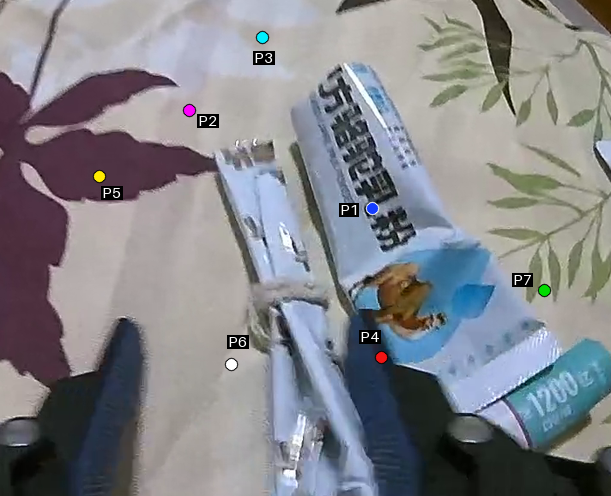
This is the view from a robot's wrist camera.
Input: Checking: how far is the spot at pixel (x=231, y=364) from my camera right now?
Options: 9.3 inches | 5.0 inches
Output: 5.0 inches
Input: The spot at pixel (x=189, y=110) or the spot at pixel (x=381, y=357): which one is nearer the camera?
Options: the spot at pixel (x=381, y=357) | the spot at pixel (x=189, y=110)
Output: the spot at pixel (x=381, y=357)
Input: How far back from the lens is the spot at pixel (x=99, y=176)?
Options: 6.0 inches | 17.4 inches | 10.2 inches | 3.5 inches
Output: 6.0 inches
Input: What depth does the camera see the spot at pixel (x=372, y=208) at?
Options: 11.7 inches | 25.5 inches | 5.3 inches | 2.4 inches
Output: 5.3 inches
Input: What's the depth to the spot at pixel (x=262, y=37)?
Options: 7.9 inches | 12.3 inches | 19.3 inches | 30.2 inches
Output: 7.9 inches
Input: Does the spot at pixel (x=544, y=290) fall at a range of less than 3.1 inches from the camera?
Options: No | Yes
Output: No
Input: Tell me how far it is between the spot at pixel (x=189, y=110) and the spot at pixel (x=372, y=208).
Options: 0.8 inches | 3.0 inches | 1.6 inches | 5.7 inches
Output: 3.0 inches
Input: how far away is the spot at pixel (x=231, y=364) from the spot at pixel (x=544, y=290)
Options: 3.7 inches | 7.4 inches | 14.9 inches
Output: 3.7 inches
